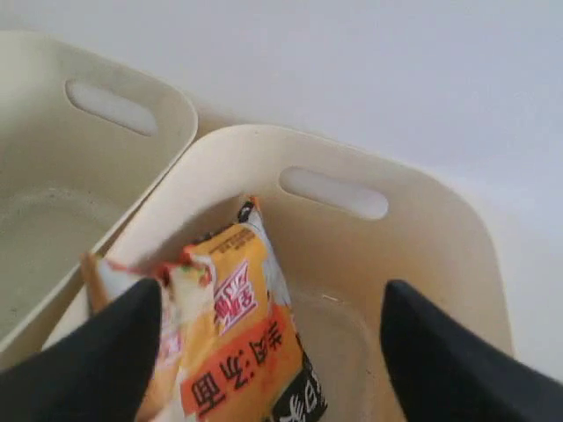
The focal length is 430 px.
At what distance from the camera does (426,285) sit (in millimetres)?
256

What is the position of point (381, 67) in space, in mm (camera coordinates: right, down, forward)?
(52, -65, 227)

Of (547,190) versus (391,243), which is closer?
(547,190)

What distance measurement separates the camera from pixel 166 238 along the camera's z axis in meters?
0.235

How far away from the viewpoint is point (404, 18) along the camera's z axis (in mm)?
207

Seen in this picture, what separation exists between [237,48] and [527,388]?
224mm

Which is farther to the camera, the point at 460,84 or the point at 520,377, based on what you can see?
the point at 460,84

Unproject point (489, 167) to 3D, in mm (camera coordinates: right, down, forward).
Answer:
(116, -14, 242)

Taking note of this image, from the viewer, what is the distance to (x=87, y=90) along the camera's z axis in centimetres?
31.8

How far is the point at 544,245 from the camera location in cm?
26.3

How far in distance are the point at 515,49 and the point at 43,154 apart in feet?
1.106

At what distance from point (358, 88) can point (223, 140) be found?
83mm

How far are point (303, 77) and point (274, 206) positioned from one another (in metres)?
0.096

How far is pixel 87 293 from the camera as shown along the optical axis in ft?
0.578

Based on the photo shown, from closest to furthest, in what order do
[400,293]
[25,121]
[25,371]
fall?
[25,371] → [400,293] → [25,121]

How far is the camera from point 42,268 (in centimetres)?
33.1

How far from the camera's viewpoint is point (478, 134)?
0.231m

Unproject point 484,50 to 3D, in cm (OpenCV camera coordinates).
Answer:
(9.4, -6.6, 20.3)

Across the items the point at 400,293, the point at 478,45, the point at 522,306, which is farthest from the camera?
the point at 522,306

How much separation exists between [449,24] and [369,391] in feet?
0.786

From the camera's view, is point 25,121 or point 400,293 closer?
point 400,293

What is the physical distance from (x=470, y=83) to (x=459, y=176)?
59mm

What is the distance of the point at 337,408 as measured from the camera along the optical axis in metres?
0.294
